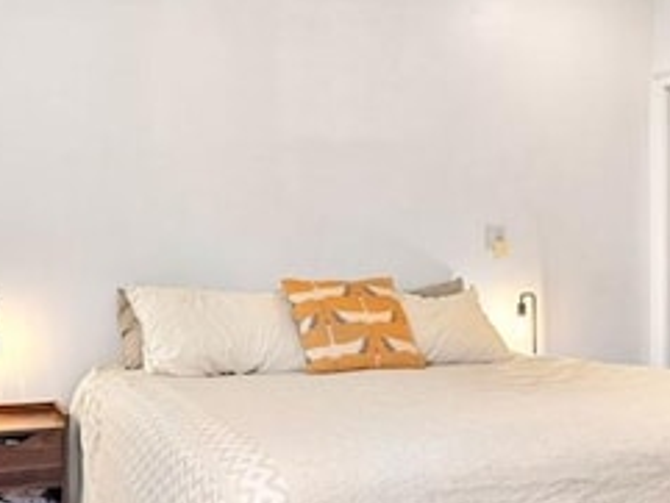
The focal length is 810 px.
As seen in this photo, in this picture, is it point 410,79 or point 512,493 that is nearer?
point 512,493

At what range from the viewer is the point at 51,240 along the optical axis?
3.17 m

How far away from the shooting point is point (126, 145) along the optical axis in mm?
3314

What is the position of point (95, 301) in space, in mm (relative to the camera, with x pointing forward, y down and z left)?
(3221, 202, 939)

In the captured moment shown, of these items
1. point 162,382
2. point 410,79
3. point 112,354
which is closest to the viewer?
point 162,382

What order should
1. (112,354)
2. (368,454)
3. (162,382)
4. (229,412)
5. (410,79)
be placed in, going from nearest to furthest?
(368,454), (229,412), (162,382), (112,354), (410,79)

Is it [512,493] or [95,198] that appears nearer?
[512,493]

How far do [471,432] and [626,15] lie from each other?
3.47 m

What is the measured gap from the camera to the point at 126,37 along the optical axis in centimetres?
334

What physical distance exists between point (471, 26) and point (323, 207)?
4.02 ft

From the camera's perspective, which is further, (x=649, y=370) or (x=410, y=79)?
(x=410, y=79)

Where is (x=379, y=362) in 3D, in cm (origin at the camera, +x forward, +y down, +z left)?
(297, 41, -17)

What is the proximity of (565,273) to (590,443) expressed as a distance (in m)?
2.63

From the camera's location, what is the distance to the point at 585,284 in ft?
13.9

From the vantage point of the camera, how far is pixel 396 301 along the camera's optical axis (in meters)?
3.22

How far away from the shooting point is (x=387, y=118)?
3.80m

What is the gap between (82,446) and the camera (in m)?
2.79

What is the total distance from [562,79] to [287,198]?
1687 mm

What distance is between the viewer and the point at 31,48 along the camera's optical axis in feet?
10.4

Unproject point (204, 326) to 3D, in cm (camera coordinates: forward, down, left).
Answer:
(291, 27, 47)

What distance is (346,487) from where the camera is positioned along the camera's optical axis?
142 cm

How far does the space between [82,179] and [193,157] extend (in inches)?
18.0

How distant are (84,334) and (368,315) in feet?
3.66
